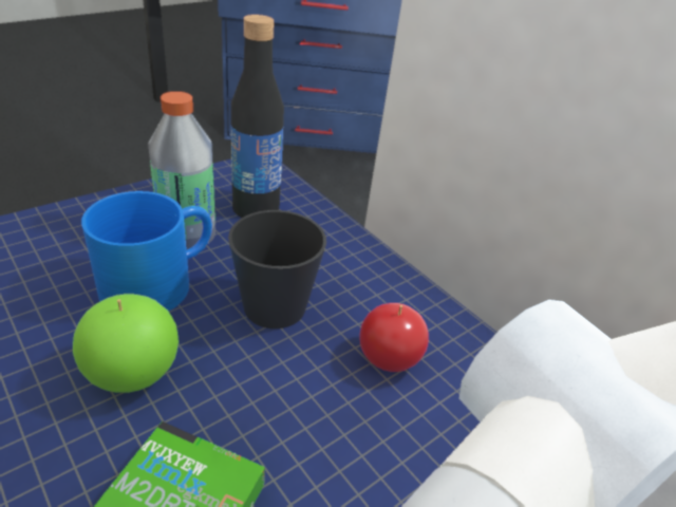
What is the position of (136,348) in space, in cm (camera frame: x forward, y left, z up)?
(41.3, 15.5, -7.3)

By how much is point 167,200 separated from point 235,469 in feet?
0.889

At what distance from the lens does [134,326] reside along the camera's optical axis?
417mm

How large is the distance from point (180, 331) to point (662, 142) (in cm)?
56.5

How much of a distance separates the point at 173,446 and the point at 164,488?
32mm

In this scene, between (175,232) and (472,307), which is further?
(472,307)

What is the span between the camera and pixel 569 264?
75.4 centimetres

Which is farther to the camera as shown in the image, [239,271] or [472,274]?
[472,274]

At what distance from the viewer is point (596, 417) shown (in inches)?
8.59

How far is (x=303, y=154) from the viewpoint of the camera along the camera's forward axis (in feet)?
6.960

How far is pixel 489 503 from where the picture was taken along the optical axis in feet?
0.645

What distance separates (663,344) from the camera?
231 millimetres

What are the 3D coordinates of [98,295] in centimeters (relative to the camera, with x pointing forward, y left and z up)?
(52.5, 23.4, -4.1)

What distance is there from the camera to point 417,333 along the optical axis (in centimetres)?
47.3

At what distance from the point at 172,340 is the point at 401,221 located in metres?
0.636

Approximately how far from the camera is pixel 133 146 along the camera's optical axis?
6.665 ft
